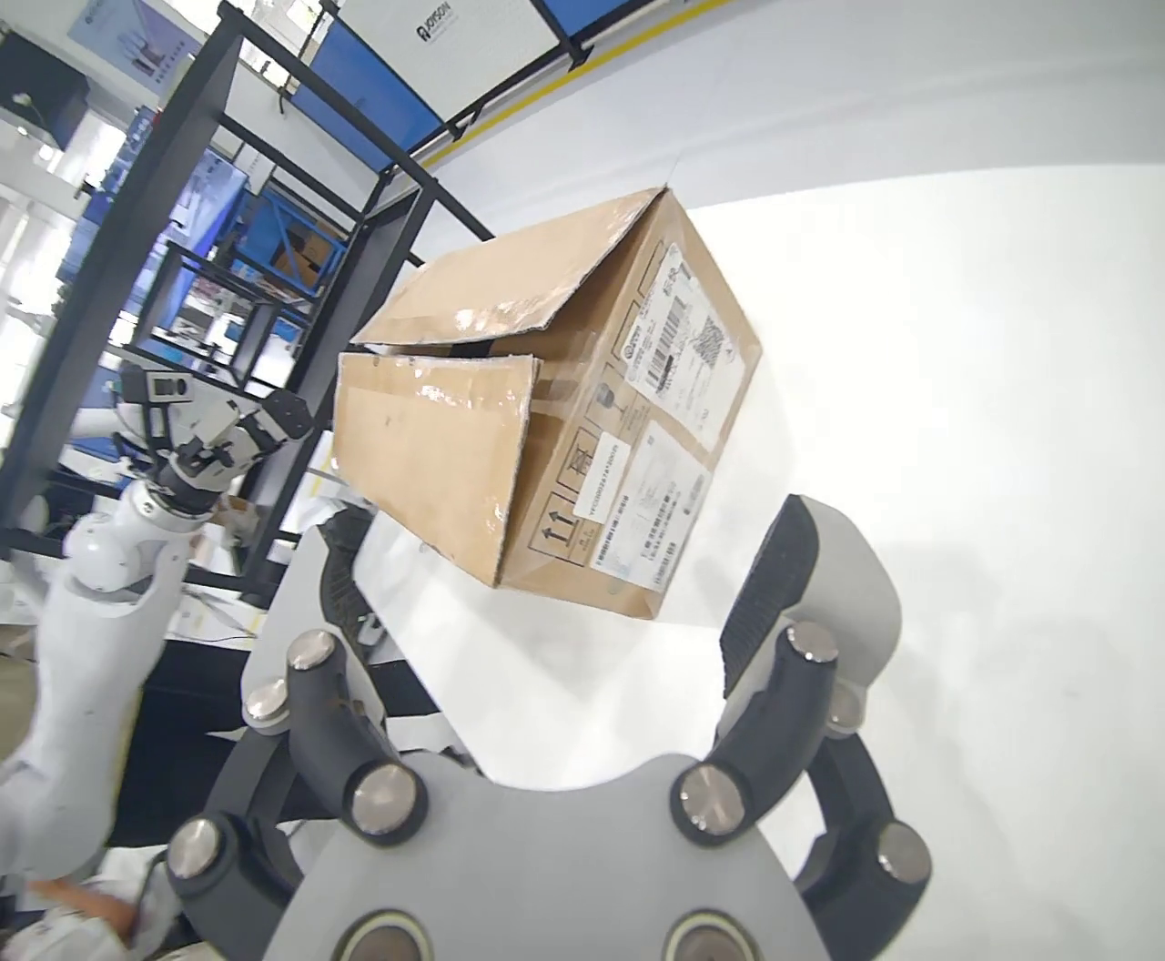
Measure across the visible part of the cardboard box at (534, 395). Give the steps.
Actual size ≈ 23.2 cm
Edge pixels: (465, 570), (612, 201)
Apparent size = sqrt((612 - 465)^2 + (570 - 201)^2) = 397 px
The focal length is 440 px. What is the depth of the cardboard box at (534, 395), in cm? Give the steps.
Depth = focal length * actual size / apparent size = 440 * 23.2 / 397 = 25.7 cm
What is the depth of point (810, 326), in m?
0.327
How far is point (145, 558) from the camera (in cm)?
43.7
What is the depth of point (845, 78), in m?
1.138
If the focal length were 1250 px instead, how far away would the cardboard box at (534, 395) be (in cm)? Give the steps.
Depth = focal length * actual size / apparent size = 1250 * 23.2 / 397 = 73.0 cm
